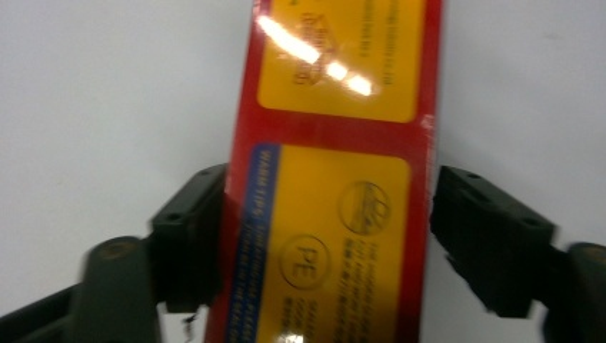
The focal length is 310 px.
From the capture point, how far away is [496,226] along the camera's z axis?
73 millimetres

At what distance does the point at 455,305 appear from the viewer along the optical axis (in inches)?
5.35

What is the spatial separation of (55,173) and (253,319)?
5.04 inches

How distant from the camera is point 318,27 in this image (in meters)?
0.083

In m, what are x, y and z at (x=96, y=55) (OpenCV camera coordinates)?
(-0.099, -0.057, 0.148)

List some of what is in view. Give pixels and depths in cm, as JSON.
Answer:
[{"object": "long box", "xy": [336, 179], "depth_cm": 7.9}]

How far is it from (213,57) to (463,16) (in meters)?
0.120

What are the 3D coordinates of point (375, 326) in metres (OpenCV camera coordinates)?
(0.018, 0.038, 0.076)

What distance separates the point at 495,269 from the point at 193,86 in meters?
0.137

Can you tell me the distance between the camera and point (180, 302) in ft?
0.242

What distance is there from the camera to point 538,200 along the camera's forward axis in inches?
5.50

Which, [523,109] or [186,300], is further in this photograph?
[523,109]

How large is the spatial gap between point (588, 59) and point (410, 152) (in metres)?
0.133

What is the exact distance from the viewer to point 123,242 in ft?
0.225

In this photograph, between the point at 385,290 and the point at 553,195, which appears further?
the point at 553,195

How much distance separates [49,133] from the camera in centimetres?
14.5

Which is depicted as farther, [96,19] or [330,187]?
[96,19]

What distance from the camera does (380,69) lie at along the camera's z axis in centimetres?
8.0
